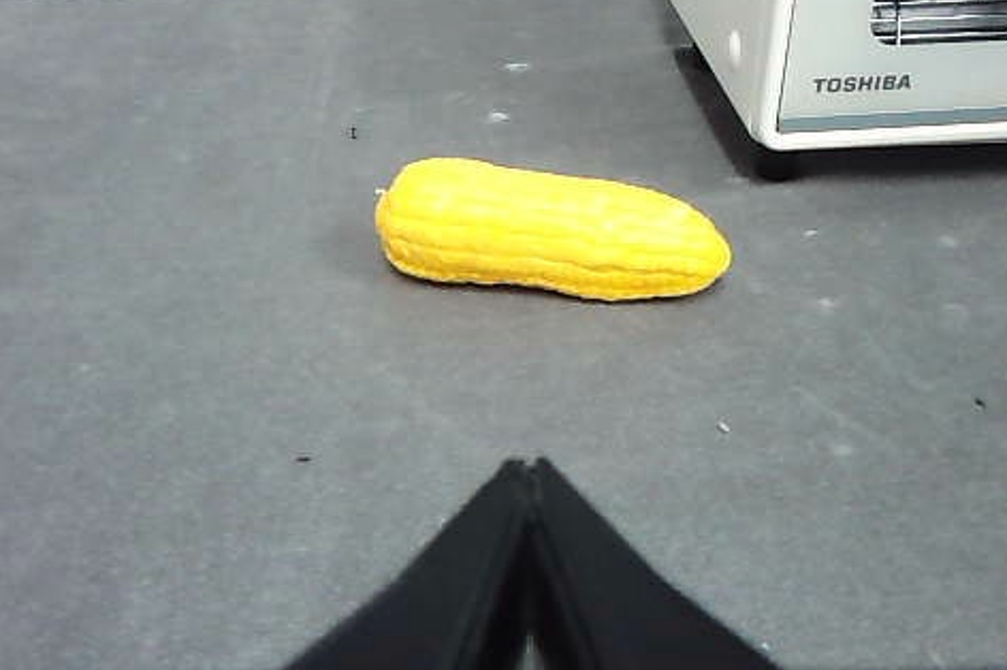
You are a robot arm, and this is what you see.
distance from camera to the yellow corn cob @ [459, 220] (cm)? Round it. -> Close to 36 cm.
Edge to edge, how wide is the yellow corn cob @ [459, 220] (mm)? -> Looks like 42 mm.
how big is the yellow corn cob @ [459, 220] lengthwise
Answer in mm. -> It's about 134 mm long.
